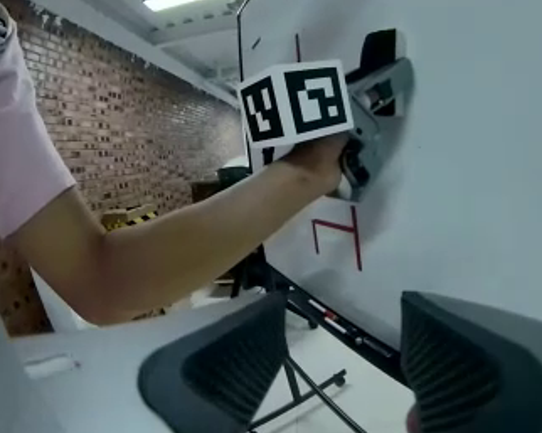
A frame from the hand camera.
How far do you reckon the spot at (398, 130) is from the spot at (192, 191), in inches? 85.4
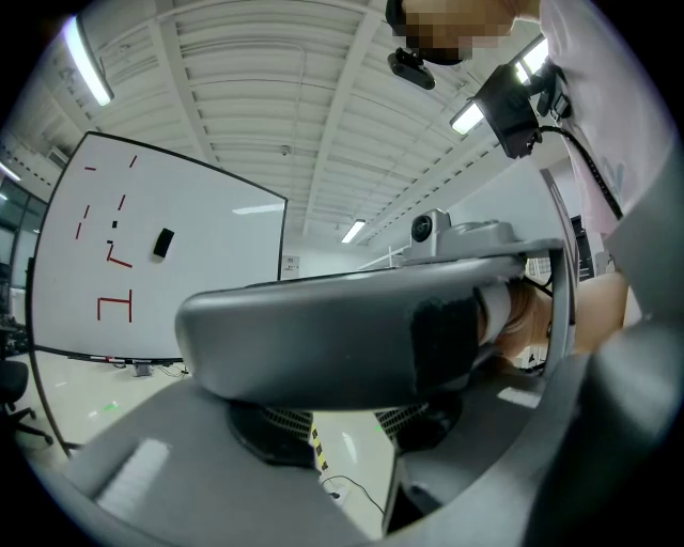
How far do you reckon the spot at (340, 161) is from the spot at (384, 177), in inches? 31.0
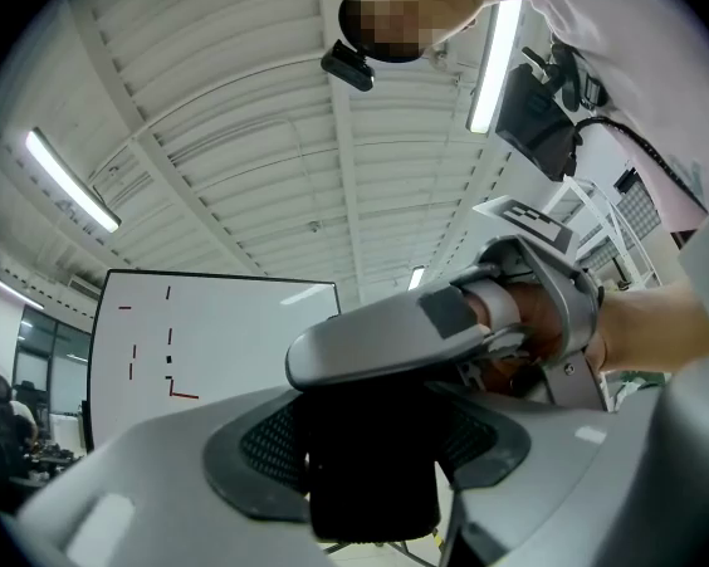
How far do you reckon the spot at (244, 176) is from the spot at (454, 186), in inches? 96.1
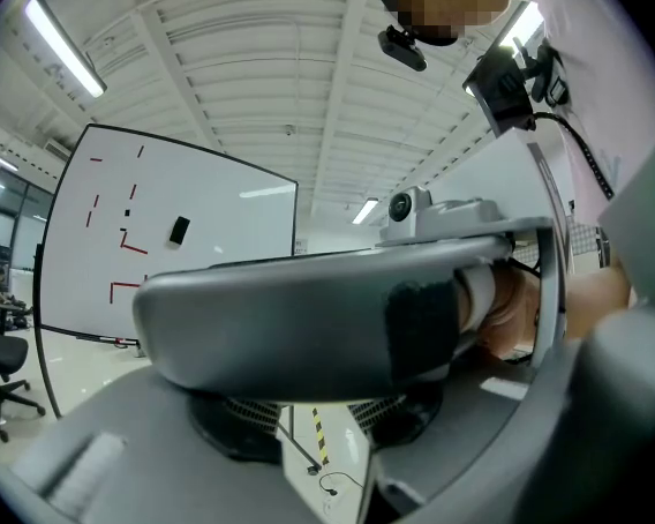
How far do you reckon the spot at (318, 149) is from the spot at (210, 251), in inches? 90.6
